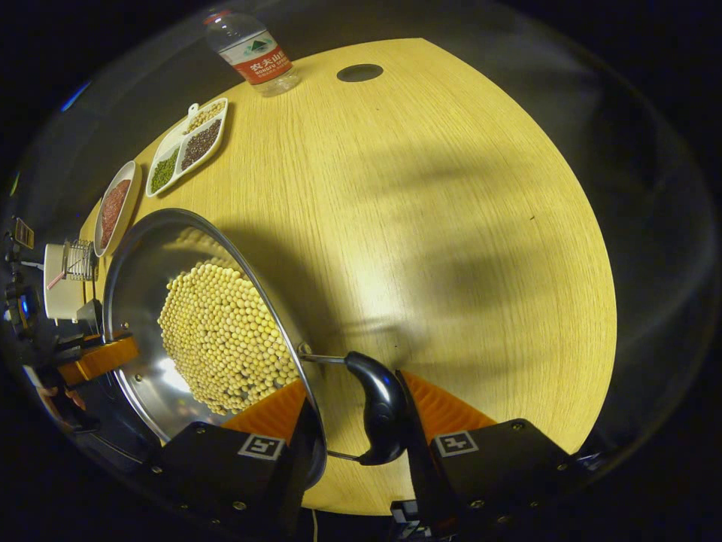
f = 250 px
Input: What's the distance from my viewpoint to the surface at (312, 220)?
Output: 17.7 centimeters
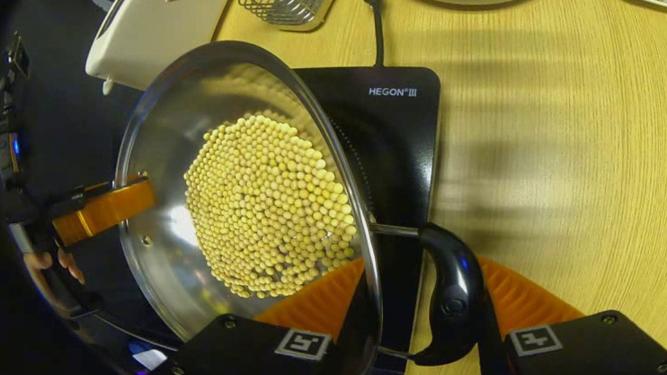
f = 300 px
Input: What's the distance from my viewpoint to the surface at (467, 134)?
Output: 20.9 centimeters
